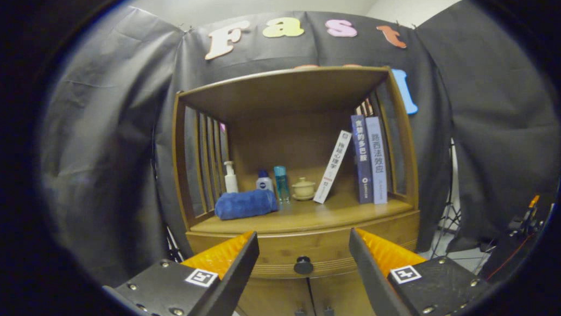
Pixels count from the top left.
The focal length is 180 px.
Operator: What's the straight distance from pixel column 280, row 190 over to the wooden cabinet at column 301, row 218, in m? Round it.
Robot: Around 0.23 m.
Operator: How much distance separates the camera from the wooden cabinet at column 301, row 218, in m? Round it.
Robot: Around 0.40 m.
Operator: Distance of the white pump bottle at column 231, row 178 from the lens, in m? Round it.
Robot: Around 0.63 m.
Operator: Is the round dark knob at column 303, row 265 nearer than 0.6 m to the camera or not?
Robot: Yep.
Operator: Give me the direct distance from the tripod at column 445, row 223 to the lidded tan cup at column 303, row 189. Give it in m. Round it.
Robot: Around 1.20 m.
